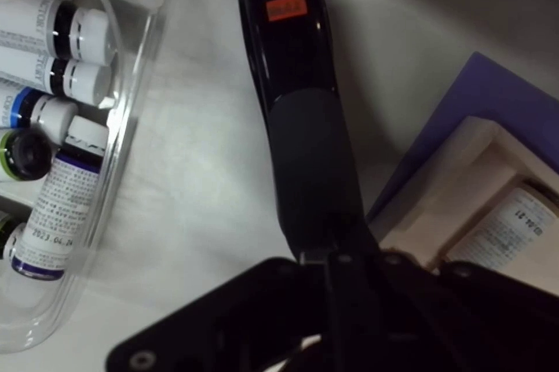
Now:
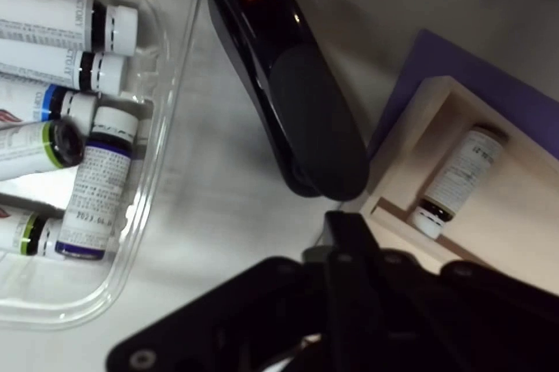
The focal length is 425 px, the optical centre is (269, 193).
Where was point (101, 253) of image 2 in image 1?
[59, 272]
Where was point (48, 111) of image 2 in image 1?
[18, 116]
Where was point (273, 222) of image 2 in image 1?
[261, 258]
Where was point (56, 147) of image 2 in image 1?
[12, 161]
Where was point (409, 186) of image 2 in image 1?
[431, 241]
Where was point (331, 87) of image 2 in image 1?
[324, 126]
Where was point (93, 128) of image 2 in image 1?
[66, 138]
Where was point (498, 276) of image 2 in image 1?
on the gripper
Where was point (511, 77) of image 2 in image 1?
out of view
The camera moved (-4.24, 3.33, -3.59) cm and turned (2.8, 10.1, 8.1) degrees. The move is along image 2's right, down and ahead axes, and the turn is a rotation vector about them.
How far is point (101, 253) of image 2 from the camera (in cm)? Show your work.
Match in image 1: (59, 272)
Lens distortion: small
Without the rotation = (59, 272) rotated by (-2.8, -10.1, -8.1) degrees = (-30, 342)
Parallax in x = -30 - 101 = -131 px
Pixels from centre = -30 - 269 = -299 px
Depth = (focal length × move right - pixels from centre × move ahead) / parallax = (425 × (-4.24) - (-299) × (-3.59)) / (-131) = (-1802 - 1073.41) / (-131) = -2875.41 / (-131) = 21.9 cm
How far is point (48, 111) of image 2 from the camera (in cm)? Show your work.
Match in image 1: (18, 116)
Lens distortion: small
Without the rotation = (18, 116) rotated by (-2.8, -10.1, -8.1) degrees = (-102, 175)
Parallax in x = -102 - 48 = -150 px
Pixels from centre = -102 - 269 = -371 px
Depth = (focal length × move right - pixels from centre × move ahead) / parallax = (425 × (-4.24) - (-371) × (-3.59)) / (-150) = (-1802 - 1331.89) / (-150) = -3133.89 / (-150) = 20.9 cm
